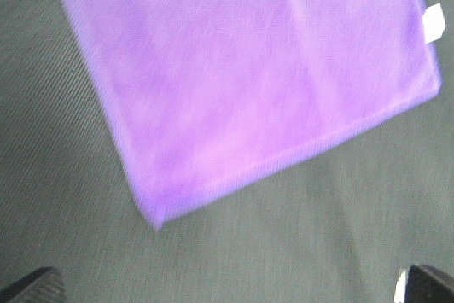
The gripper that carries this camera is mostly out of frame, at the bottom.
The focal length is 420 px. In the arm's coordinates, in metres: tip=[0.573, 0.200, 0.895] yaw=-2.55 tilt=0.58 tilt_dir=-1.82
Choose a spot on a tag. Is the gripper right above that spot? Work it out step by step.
Tag: at (433, 16)
Going straight down, the gripper lands at: (129, 242)
Gap right in the image ~ 0.288 m
Gap up in the image ~ 0.196 m
Image right, in the arm's axes = (cos(yaw), sin(yaw)) = (cos(-2.55), sin(-2.55)) = (-0.830, -0.558)
Image up, in the arm's axes = (-sin(yaw), cos(yaw)) = (0.558, -0.830)
Move = gap right * image right + gap up * image up = 0.288 * (-0.830, -0.558) + 0.196 * (0.558, -0.830) = (-0.130, -0.323) m
Goal = tip + move = (0.573, 0.200) + (-0.130, -0.323) = (0.443, -0.123) m
Distance to move = sqrt((-0.130)**2 + (-0.323)**2) = 0.348 m
Lined up (within 0.02 m)? 0.348 >= 0.02, so no
